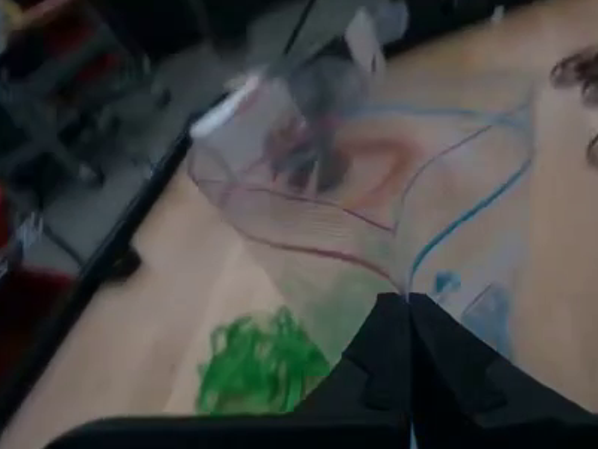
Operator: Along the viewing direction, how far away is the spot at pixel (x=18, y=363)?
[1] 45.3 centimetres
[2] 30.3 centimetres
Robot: [1]
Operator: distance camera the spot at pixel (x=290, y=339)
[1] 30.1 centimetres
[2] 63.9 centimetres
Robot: [1]
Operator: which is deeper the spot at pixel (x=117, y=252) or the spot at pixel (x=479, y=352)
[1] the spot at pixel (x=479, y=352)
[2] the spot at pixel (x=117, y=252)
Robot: [2]
